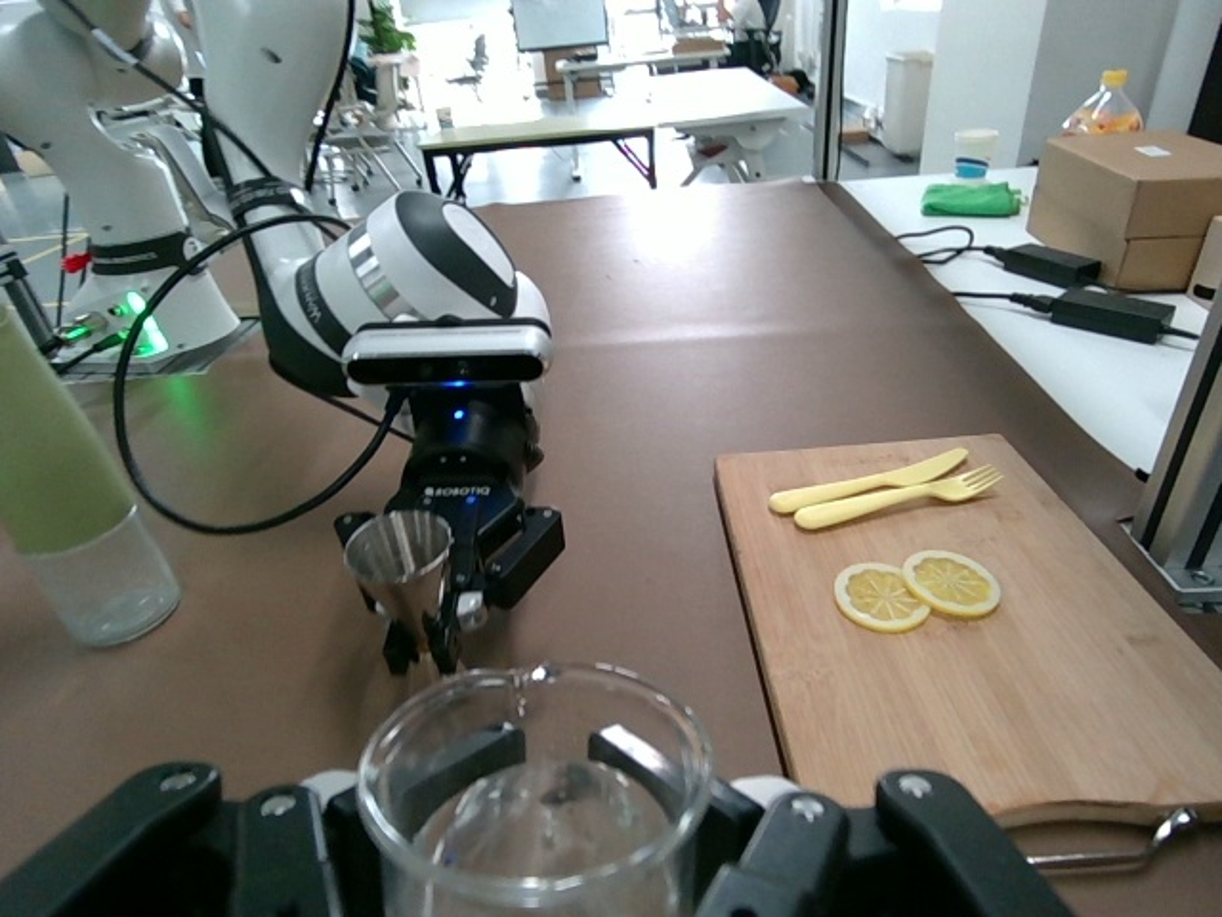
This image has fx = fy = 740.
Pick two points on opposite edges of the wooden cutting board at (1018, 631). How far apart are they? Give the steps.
Actual span: about 23.9 cm
Opposite edges: (758, 652), (1171, 620)
Span in pixels = sqrt((1171 - 758)^2 + (652 - 620)^2) = 414 px
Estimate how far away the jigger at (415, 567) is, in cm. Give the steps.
Actual span: about 4.2 cm
Opposite edges: (378, 604), (451, 534)
Span in pixels = sqrt((451 - 378)^2 + (604 - 534)^2) = 101 px
Depth = focal length * actual span / span in pixels = 740 * 4.2 / 101 = 30.8 cm
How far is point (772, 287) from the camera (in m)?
0.984
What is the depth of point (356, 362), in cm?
36.5
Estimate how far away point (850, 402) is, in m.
0.704
